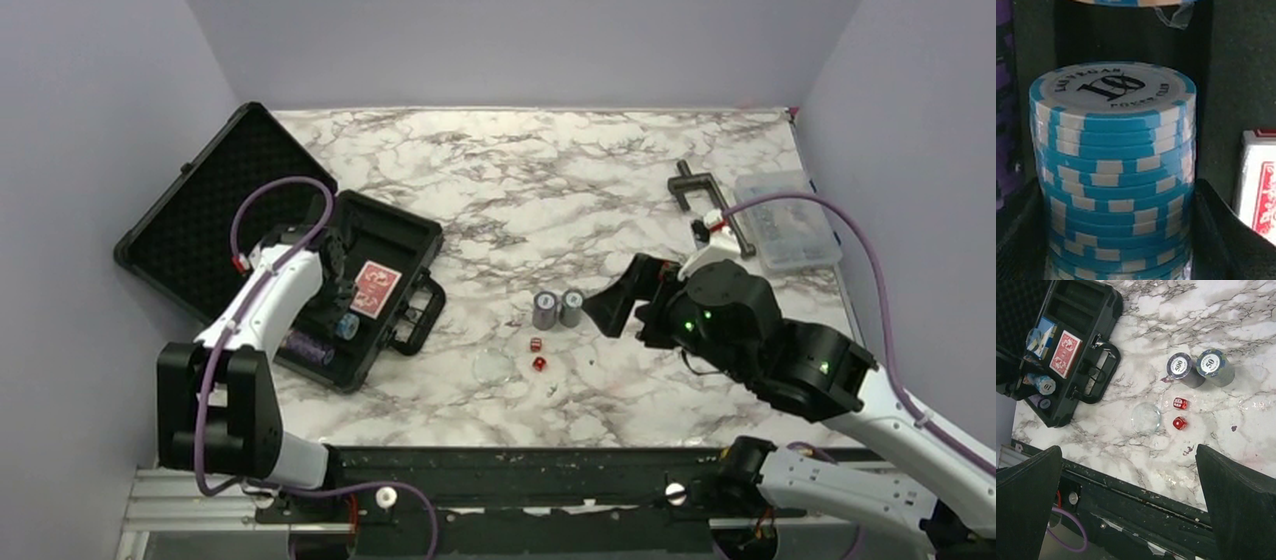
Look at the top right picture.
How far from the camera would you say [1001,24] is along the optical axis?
0.131 metres

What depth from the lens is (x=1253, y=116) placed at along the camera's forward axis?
0.483 ft

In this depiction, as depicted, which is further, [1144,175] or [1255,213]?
[1255,213]

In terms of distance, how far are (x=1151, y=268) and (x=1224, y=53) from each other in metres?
0.059

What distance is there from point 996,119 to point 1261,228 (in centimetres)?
8.5

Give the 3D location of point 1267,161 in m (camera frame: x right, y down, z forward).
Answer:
(0.037, 0.006, 0.148)

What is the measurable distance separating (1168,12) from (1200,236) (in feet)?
0.182

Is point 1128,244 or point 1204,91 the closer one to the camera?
point 1128,244

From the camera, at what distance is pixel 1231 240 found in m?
0.098

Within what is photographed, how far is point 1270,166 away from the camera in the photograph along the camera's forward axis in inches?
5.85

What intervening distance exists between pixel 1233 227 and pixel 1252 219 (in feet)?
0.181

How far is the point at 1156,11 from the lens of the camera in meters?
0.128

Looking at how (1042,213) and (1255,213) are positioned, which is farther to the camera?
(1255,213)

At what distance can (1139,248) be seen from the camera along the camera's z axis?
0.123m

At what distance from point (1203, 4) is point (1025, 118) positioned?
2.31 inches

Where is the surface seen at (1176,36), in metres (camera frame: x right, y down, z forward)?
(0.011, -0.027, 0.137)

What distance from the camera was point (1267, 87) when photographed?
0.468 ft

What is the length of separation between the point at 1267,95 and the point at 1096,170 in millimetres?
58

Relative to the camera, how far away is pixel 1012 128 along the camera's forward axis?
146 mm

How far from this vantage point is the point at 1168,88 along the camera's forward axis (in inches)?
4.82

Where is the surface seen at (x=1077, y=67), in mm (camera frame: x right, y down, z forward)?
(-15, -19, 136)
